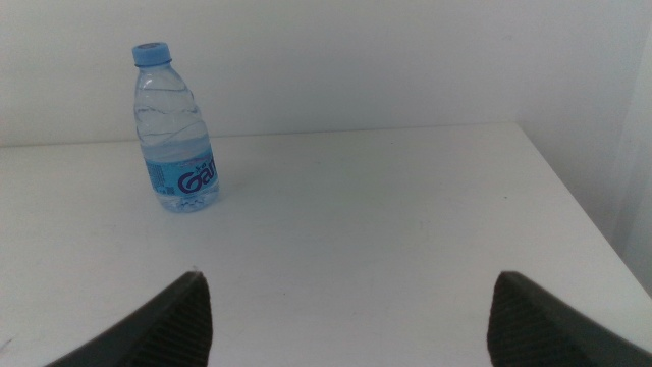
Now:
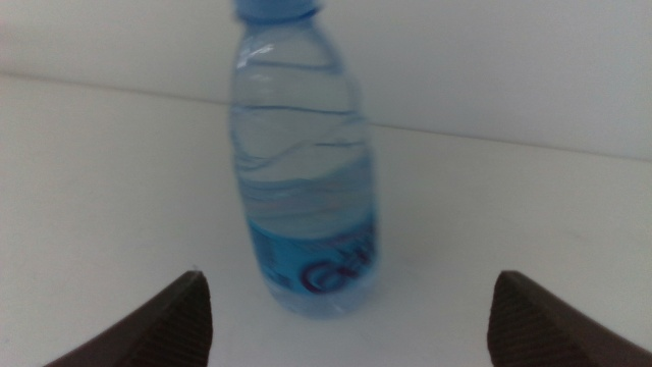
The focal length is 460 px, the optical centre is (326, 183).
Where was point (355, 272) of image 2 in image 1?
[205, 181]
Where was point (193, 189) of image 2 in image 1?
[102, 182]
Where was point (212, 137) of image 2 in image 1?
[106, 158]
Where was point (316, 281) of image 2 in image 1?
[186, 186]
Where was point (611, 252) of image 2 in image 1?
[329, 166]
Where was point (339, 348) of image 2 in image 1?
[204, 219]
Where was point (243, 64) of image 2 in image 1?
[139, 88]
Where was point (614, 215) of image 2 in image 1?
[333, 154]
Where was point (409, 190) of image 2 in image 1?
[233, 162]
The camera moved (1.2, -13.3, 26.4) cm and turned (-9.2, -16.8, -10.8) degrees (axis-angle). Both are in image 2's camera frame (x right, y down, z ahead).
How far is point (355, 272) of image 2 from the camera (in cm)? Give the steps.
Match in image 1: (205, 181)
Lens distortion: small
Corrected for the turn = (205, 181) rotated by (9.2, 16.8, 10.8) degrees = (351, 98)
Parallax in y = 98 - 272 = -174 px
Pixels from centre = 98 - 183 = -85 px
Depth = (focal length * move down - pixels from centre * move ahead) / parallax = (460 * (-13.3) - (-85) * 26.4) / (-174) = (-6118 - (-2244)) / (-174) = -3874 / (-174) = 22.3 cm
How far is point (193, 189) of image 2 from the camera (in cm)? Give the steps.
Match in image 1: (102, 182)
Lens distortion: small
Corrected for the turn = (102, 182) rotated by (9.2, 16.8, 10.8) degrees = (259, 84)
Parallax in y = 84 - 189 = -105 px
Pixels from centre = 84 - 183 = -99 px
Depth = (focal length * move down - pixels from centre * move ahead) / parallax = (460 * (-13.3) - (-99) * 26.4) / (-105) = (-6118 - (-2613.6)) / (-105) = -3504.4 / (-105) = 33.4 cm
